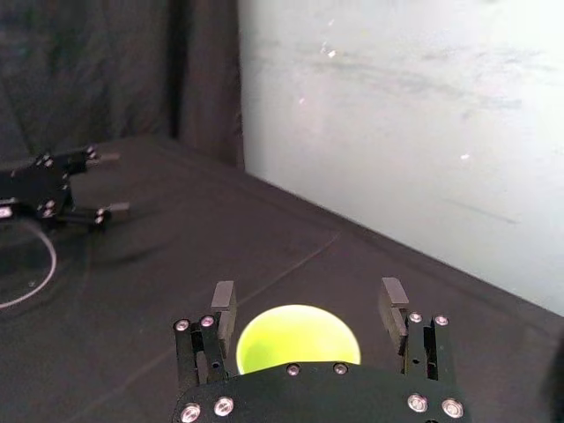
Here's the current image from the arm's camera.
The depth at the point at (25, 272) is 38.5 cm.
Judging by eye, the yellow-green cup located at (298, 340) is 21.4 cm from the camera.
Between the point at (156, 211) and the point at (18, 41), the lens is nearest to the point at (156, 211).
The point at (334, 112) sits 77.5 cm from the camera.
The distance between the lens and the point at (159, 57) is 75.1 cm.
The distance from the point at (25, 272) to the yellow-green cup located at (298, 340) is 34.6 cm.
Comparing how far the point at (318, 253) and the point at (181, 208) are from the camera, the farther is the point at (181, 208).
